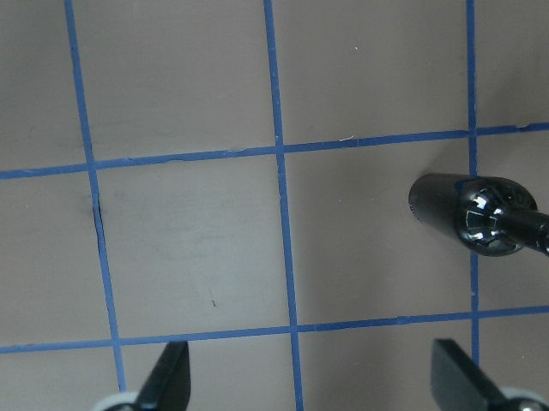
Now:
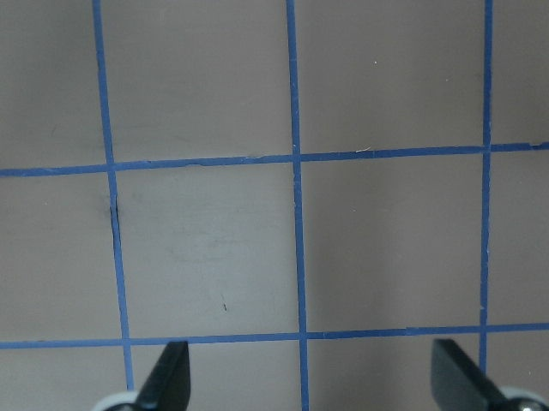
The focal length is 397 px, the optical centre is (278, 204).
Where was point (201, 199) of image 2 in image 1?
[184, 195]
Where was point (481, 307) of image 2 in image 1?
[472, 293]
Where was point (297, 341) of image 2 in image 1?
[288, 334]
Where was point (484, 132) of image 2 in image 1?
[469, 115]
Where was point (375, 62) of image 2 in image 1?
[356, 48]
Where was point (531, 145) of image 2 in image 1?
[517, 128]
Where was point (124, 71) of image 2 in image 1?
[100, 67]
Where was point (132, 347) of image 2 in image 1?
[122, 347]
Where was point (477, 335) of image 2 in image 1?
[469, 321]
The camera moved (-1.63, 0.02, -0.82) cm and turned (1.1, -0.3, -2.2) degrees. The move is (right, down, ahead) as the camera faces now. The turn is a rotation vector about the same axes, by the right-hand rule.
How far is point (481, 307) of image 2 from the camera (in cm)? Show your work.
In image 1: (472, 293)
Lens distortion: small
Without the rotation = (472, 293) rotated by (-1.1, 0.3, 2.2) degrees = (472, 309)
Shift in x = 472 − 481 = -9 px, too small to triangulate
Estimated depth ≈ 52.7 cm
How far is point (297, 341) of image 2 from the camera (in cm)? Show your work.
In image 1: (288, 334)
Lens distortion: small
Without the rotation = (288, 334) rotated by (-1.1, 0.3, 2.2) degrees = (285, 343)
Shift in x = 285 − 297 = -12 px
Pixels from centre = 285 − 278 = 7 px
Depth = (focal length × move right − pixels from centre × move ahead) ÷ shift = (397 × (-1.63) − 7 × (-0.82)) ÷ (-12) = (-647.11 − (-5.74)) ÷ (-12) = -641.37 ÷ (-12) = 53.4 cm
